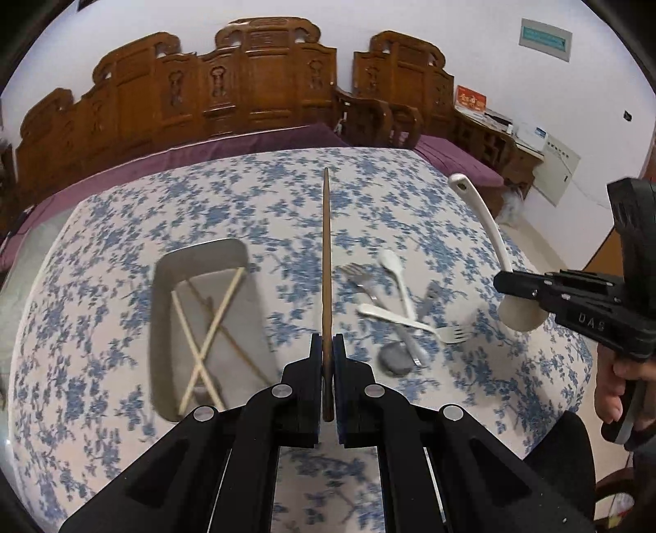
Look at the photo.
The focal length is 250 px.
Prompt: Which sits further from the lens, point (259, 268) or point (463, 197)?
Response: point (259, 268)

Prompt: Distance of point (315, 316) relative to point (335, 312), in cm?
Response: approximately 2.4 centimeters

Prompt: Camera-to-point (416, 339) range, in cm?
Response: approximately 28.8 centimeters

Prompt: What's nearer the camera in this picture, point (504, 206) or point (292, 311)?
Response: point (292, 311)

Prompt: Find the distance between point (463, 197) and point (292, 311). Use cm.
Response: approximately 22.6 centimeters

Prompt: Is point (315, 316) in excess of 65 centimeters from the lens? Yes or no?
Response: no

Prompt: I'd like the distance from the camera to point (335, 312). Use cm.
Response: approximately 30.6 centimeters

